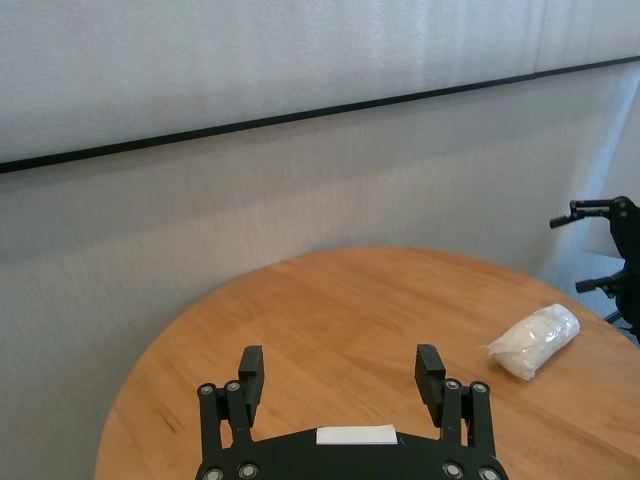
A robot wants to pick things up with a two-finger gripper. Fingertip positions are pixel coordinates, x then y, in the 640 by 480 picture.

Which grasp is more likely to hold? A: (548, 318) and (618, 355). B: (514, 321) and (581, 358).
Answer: B

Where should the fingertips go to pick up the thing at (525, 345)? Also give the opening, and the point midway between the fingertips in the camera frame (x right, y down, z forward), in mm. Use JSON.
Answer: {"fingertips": [[495, 334], [564, 372]], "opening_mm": 79, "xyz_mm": [235, 120, 431]}

